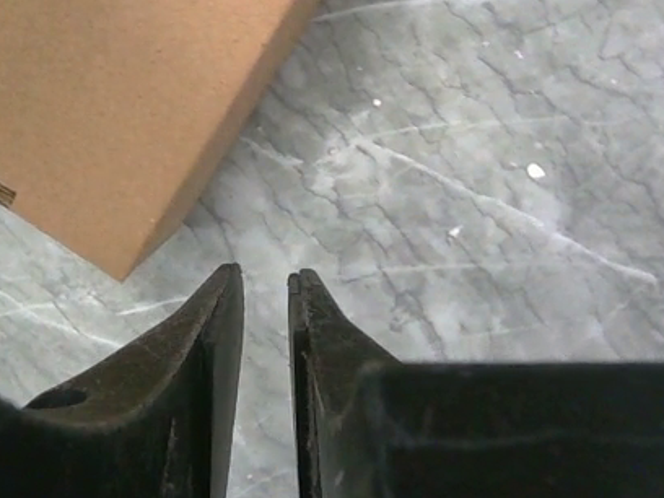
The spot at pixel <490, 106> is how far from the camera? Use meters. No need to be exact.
0.18

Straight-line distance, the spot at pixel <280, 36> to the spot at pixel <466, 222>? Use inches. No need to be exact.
3

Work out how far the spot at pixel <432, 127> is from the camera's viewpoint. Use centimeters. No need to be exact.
18

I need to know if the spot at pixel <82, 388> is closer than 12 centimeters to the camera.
yes

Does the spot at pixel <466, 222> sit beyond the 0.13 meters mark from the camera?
yes

